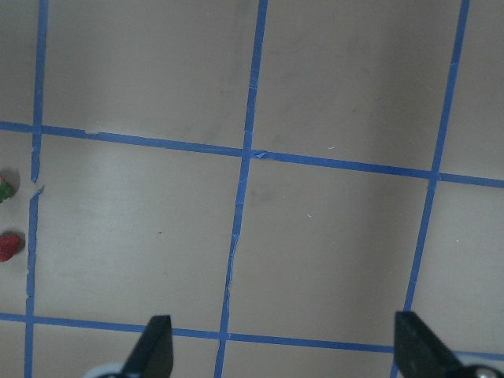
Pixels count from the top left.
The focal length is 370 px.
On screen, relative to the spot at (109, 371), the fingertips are higher.
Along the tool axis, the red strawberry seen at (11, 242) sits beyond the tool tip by 260 mm.
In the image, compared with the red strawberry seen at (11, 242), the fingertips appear lower.
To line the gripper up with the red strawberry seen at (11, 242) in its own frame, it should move 297 mm left and 31 mm down.
